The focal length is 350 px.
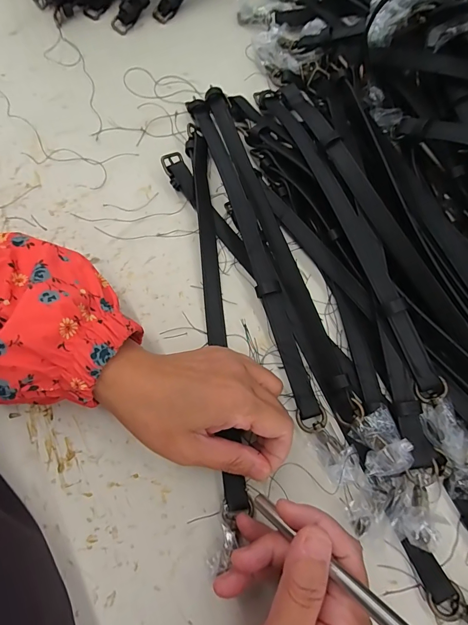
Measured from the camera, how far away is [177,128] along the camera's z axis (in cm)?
37.3

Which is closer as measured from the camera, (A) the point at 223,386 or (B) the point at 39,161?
(A) the point at 223,386

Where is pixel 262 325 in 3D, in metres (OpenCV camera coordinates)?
(0.025, 0.011, 0.304)

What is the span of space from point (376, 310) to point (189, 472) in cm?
18.9

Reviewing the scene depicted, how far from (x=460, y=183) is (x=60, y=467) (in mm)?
398

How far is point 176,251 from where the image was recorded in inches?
12.82

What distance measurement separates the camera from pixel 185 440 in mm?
223

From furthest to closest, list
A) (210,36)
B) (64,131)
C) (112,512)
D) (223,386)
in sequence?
(210,36) → (64,131) → (112,512) → (223,386)

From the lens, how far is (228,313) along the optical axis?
0.306 meters

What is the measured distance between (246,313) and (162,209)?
5.17 inches

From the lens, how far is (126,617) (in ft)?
0.764

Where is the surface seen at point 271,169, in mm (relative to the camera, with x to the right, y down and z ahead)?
(35, -135, 334)

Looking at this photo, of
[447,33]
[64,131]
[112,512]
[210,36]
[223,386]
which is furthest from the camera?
[210,36]

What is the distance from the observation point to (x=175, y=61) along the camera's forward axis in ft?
1.333

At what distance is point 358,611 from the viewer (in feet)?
0.582

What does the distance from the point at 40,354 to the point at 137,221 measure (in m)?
0.165

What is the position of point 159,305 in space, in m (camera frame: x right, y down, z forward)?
(-0.065, -0.006, 0.307)

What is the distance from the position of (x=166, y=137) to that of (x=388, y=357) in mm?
303

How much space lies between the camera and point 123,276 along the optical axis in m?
0.315

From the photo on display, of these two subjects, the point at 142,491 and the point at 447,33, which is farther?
the point at 447,33

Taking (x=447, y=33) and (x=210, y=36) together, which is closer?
(x=447, y=33)

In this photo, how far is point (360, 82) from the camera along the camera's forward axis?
0.346 m

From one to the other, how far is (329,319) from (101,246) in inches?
8.47
